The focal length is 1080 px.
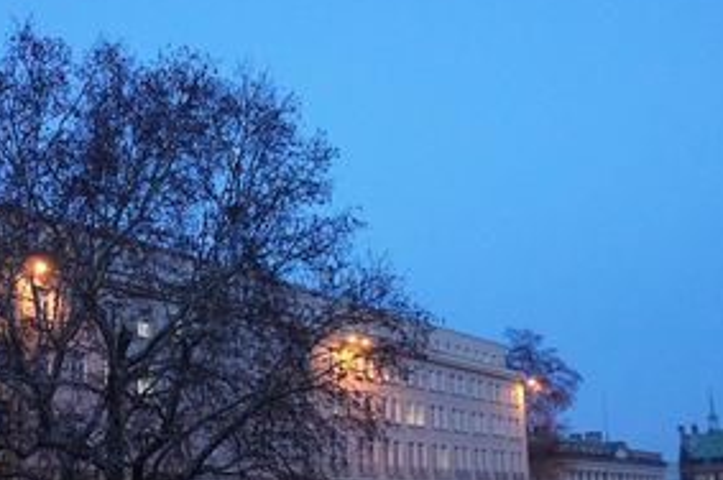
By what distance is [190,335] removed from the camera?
29.3m

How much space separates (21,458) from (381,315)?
35.9 feet

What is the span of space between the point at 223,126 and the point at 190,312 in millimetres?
5565

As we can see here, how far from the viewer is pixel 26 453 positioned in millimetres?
27154

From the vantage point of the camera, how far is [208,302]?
97.1ft

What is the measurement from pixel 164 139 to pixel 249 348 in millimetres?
6621

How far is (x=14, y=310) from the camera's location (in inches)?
1210

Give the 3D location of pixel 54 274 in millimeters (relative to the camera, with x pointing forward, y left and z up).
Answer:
(30959, 9015, -998)

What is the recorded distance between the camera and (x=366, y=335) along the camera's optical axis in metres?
33.1

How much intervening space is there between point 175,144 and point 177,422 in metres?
7.93

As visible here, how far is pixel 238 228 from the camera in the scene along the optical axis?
30.9m

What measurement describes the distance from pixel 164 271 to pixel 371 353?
7.03 meters

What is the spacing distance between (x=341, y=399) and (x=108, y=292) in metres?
7.73

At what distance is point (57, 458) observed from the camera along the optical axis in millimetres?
29640

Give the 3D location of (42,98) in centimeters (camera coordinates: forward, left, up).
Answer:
(3060, 920, 408)

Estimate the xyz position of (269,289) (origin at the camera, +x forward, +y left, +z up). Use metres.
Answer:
(30.81, 2.67, -1.44)

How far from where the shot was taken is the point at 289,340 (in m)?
30.1

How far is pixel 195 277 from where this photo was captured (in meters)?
30.8
